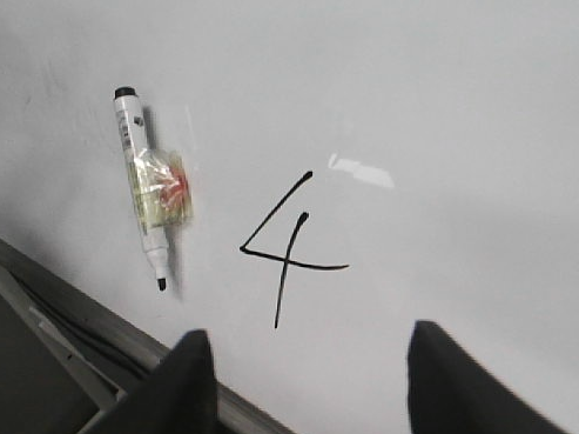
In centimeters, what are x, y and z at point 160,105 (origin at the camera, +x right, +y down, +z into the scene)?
(-8.7, -7.5, 39.1)

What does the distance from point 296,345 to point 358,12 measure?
178 millimetres

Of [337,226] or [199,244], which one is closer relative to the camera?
[337,226]

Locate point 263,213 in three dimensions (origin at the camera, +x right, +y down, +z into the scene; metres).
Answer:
(-0.015, -0.002, 0.333)

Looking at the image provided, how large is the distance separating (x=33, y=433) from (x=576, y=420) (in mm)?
1333

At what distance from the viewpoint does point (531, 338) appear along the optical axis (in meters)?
0.236

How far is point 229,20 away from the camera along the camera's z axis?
1.130ft

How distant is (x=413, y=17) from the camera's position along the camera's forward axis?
0.866 ft

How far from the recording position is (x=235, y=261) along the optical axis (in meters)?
0.349

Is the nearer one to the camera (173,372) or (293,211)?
(173,372)

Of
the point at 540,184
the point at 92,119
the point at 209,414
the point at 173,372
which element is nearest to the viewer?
the point at 173,372

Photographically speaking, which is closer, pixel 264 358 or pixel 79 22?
pixel 264 358

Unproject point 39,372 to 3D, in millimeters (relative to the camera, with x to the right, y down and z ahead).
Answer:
(-533, 331, 1262)

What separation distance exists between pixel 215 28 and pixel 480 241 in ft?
0.680

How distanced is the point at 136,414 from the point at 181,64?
32.3 cm

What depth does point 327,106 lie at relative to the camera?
0.301 meters

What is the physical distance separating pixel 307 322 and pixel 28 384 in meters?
1.133

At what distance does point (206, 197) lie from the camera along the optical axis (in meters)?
0.365

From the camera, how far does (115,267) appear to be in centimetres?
42.8

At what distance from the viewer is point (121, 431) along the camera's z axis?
7.8cm

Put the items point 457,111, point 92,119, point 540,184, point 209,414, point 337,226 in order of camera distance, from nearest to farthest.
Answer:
point 209,414 → point 540,184 → point 457,111 → point 337,226 → point 92,119

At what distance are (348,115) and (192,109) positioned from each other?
122 mm

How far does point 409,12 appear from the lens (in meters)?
0.266
